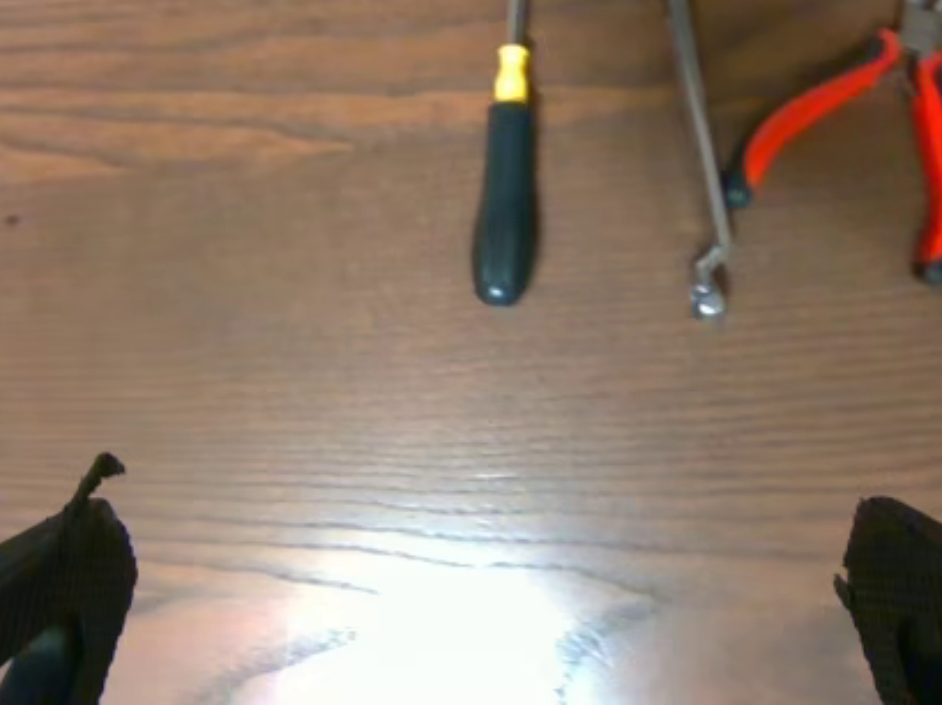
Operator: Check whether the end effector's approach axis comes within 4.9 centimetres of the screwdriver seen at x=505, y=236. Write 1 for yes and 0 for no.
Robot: 1
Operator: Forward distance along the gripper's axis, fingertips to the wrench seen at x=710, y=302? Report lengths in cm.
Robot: 17.0
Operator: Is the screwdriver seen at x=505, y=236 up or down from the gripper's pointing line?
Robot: down
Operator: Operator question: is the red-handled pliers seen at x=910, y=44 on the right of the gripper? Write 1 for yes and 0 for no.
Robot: 1
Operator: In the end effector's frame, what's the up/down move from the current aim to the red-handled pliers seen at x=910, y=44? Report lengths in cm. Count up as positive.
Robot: +4.0
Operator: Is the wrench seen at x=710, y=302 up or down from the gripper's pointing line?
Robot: down
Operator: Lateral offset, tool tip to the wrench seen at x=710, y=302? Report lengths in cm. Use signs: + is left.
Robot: -8.1
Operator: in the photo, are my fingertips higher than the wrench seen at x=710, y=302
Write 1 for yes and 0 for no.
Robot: 0
